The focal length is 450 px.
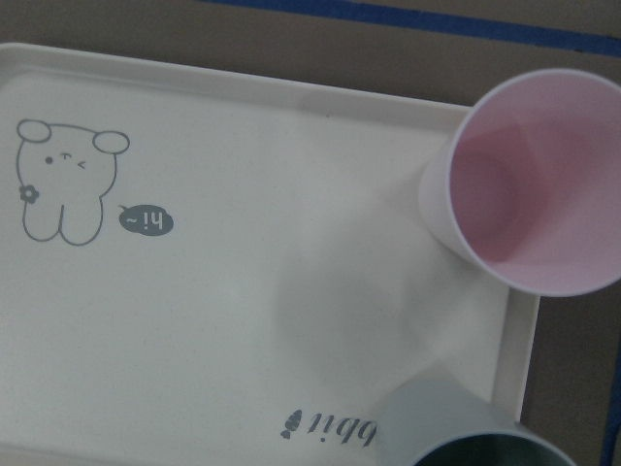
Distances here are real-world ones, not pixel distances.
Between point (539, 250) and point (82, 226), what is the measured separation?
22.3cm

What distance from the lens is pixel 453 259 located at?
0.234 metres

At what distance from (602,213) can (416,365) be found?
0.114 meters

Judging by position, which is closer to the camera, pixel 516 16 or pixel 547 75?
pixel 547 75

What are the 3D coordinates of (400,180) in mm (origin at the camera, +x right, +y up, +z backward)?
(46, 29, -233)

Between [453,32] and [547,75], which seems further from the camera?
[453,32]

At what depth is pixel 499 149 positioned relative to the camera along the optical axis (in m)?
0.220

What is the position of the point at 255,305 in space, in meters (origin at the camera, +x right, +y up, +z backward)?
(-0.029, -0.036, -0.236)

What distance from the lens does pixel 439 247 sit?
9.20 inches

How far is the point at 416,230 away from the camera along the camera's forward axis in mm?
234

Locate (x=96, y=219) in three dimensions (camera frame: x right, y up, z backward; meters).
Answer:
(-0.112, 0.008, -0.236)

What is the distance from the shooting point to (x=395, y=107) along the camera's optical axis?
0.226 meters

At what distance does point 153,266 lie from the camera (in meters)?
0.237

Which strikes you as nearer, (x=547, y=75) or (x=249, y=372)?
(x=547, y=75)

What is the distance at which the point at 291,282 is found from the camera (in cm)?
23.6

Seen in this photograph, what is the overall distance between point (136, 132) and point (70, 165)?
3.9 centimetres

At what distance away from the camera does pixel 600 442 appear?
23.7cm

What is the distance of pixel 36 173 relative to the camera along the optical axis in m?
0.236

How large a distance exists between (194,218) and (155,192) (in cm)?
2.4

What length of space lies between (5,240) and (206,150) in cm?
11.6

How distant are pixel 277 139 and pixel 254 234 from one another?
51 mm
